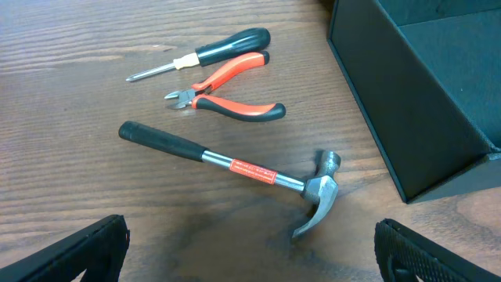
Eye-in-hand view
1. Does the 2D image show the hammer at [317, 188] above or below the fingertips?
above
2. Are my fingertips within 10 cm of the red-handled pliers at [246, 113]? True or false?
false
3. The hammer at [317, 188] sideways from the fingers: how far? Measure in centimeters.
right by 4.5 cm
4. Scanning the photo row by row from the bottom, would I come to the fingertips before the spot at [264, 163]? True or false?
true
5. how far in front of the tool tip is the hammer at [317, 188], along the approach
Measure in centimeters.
7.0 cm
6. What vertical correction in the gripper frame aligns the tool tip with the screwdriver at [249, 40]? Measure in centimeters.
up by 5.1 cm
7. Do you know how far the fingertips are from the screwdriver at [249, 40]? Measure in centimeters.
20.5 cm
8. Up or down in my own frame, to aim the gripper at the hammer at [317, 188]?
down
